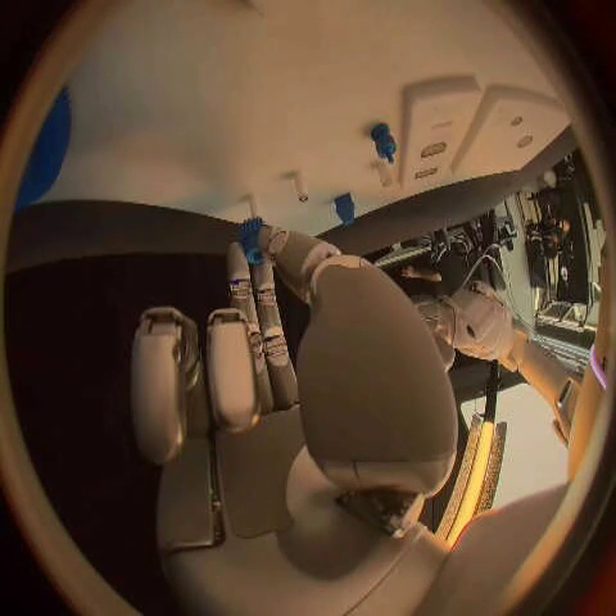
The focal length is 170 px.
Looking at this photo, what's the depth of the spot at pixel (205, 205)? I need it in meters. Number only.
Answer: 0.118
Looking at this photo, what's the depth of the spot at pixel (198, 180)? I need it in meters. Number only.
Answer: 0.090
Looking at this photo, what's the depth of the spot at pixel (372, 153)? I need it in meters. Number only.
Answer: 0.112
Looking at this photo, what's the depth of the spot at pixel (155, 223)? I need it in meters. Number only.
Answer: 0.118
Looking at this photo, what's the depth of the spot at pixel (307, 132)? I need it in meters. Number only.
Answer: 0.084
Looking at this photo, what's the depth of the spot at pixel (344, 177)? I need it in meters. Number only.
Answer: 0.140
